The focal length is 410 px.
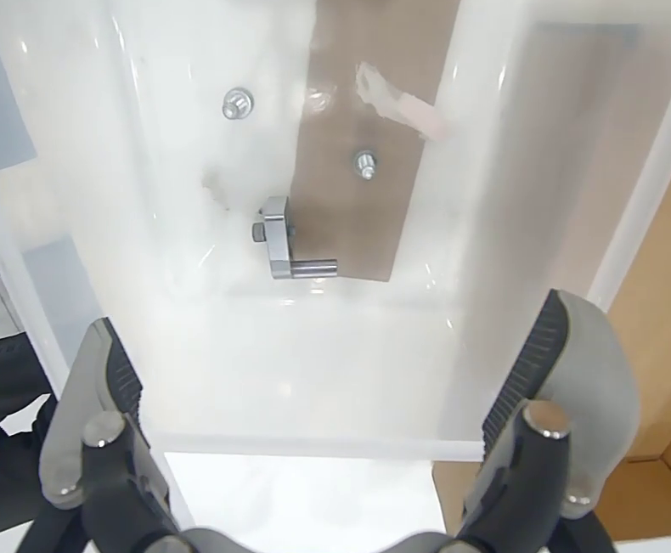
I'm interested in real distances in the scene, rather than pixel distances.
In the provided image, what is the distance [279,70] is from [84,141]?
0.099m

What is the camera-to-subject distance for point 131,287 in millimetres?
233

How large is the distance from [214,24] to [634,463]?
1.437 feet

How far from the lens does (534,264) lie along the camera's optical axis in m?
0.185

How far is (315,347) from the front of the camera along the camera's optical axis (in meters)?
0.267

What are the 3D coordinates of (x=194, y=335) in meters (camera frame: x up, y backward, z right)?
(-0.038, -0.255, -0.087)

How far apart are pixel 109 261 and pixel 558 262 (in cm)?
22.2

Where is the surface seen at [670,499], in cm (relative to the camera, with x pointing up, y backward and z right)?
(-17.5, -31.6, 26.6)

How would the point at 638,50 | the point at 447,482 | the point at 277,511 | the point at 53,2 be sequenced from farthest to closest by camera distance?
the point at 277,511
the point at 447,482
the point at 53,2
the point at 638,50

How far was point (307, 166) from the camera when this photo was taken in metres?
0.203

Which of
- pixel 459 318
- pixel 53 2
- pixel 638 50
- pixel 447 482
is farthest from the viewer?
pixel 447 482

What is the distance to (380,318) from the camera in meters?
0.256

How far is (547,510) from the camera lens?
0.069m

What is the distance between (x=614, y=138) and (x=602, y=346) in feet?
0.289

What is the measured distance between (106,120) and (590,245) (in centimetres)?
20.8

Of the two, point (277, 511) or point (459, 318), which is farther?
point (277, 511)

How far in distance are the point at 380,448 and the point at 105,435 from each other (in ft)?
0.396

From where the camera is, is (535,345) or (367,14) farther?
(367,14)

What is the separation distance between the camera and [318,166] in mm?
203

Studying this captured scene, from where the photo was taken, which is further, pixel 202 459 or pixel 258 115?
pixel 202 459

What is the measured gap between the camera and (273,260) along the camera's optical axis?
214 mm

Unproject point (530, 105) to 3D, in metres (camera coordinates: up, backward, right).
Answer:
(0.076, -0.190, 0.088)

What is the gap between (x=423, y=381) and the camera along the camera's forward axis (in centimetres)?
28.8
